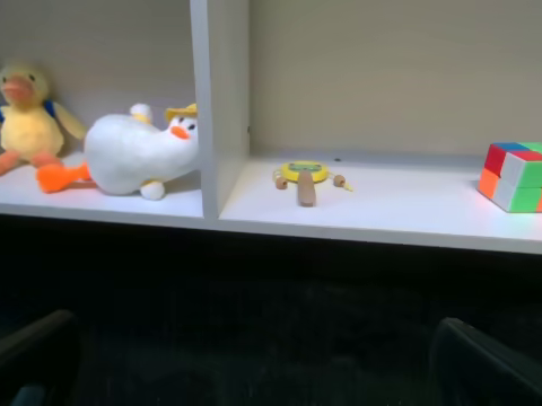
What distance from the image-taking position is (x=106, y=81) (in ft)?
1.443

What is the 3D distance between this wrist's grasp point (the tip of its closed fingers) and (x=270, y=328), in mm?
237

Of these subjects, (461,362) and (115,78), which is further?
(115,78)

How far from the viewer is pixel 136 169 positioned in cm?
33.0

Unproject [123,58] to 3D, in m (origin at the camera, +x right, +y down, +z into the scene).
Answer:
(-0.174, -0.171, 0.430)

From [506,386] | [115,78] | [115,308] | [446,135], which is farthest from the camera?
[446,135]

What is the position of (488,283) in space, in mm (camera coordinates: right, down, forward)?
(222, 83, 385)

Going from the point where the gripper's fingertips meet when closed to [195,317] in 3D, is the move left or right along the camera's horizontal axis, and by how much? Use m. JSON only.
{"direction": "left", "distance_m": 0.065}

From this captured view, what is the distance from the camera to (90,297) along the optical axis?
1.156 ft

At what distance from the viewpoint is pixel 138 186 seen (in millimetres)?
343

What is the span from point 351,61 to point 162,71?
224mm

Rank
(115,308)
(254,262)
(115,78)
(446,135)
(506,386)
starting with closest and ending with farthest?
1. (506,386)
2. (115,308)
3. (254,262)
4. (115,78)
5. (446,135)

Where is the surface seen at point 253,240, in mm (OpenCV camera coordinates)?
(-22, 46, 449)

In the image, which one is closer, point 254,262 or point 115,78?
point 254,262

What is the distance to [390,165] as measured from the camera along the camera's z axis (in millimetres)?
447

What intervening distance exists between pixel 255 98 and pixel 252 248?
7.41 inches

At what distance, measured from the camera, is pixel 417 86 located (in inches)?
17.57

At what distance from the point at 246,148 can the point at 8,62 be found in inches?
12.37

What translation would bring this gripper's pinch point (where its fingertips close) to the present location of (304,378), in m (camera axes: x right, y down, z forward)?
(0.028, 0.097, 0.182)

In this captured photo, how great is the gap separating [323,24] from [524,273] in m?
0.350

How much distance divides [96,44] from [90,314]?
30.8 cm

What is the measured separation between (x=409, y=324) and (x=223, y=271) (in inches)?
7.43

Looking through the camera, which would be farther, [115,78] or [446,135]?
[446,135]

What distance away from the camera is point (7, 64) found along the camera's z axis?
402 millimetres

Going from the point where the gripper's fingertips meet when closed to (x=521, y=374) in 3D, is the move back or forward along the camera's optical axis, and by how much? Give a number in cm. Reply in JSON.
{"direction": "back", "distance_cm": 2.8}

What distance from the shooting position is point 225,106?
326mm

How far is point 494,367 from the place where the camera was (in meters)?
0.077
